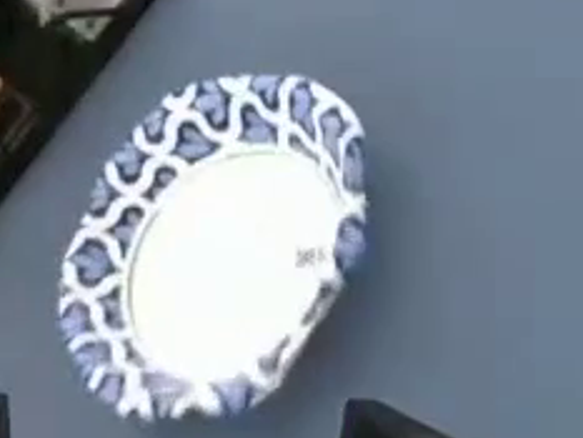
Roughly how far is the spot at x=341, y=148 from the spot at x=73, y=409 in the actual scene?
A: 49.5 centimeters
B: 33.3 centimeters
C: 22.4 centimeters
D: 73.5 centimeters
C
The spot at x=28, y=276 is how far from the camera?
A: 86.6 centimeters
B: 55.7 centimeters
B
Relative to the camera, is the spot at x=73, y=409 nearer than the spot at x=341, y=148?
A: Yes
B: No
B
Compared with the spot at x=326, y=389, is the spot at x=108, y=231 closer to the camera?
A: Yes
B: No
B
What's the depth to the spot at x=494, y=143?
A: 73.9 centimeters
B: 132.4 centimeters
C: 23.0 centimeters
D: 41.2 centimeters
D
